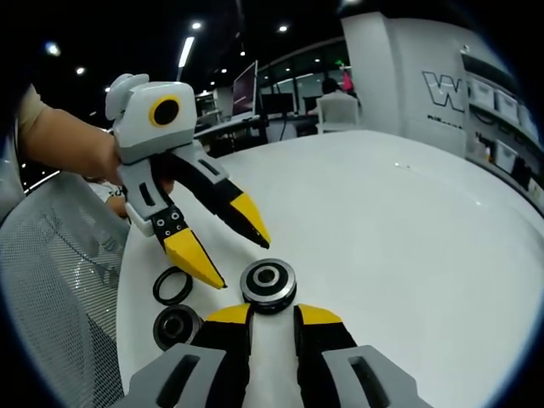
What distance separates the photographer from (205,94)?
3.904 metres

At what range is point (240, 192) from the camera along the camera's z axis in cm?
15.0

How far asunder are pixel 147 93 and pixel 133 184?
70 millimetres

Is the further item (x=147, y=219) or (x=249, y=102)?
(x=249, y=102)

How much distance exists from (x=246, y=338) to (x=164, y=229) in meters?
0.085

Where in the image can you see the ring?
[172,285]

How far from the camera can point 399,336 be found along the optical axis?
0.271 feet

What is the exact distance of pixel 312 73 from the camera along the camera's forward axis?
9.356ft

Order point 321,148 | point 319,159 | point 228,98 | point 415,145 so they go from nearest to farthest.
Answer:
point 319,159 < point 321,148 < point 415,145 < point 228,98

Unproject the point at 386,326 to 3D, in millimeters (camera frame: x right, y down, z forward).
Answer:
(81, 81, 93)

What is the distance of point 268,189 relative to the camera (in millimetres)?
303

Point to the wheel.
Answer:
[269, 283]

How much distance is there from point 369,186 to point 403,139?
72.0cm

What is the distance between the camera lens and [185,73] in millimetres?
2900

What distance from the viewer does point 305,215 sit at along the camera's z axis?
224 mm

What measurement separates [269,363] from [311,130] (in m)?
2.230

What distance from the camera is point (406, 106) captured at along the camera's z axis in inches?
53.57

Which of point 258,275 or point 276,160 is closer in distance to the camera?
point 258,275

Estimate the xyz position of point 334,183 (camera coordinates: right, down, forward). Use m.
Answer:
(0.104, -0.056, 0.294)
